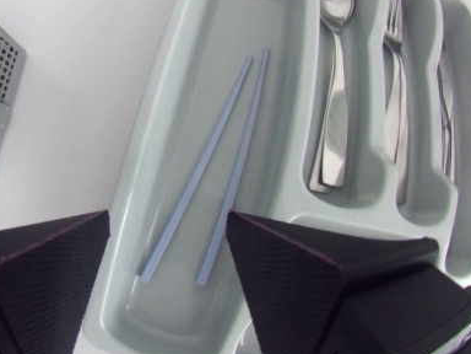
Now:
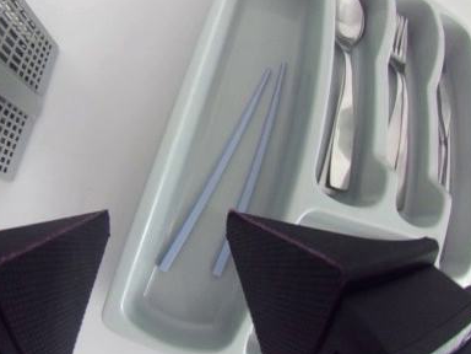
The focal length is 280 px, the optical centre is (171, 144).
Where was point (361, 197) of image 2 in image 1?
[357, 195]
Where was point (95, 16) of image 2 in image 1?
[63, 14]
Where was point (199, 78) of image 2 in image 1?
[166, 73]
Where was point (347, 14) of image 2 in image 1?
out of view
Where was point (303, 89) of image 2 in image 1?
[287, 76]
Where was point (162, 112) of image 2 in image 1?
[134, 111]
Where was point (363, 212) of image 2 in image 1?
[359, 213]
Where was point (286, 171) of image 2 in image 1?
[271, 171]
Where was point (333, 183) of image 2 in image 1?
[325, 180]
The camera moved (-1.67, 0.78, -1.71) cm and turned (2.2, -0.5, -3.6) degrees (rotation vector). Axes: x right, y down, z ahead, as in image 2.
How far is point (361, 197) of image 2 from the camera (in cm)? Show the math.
Same point in image 1: (357, 195)
Lens distortion: too large to triangulate
Depth: about 15.3 cm
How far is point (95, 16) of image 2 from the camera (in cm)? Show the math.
Same point in image 1: (63, 14)
Lens distortion: too large to triangulate
Depth: about 26.4 cm
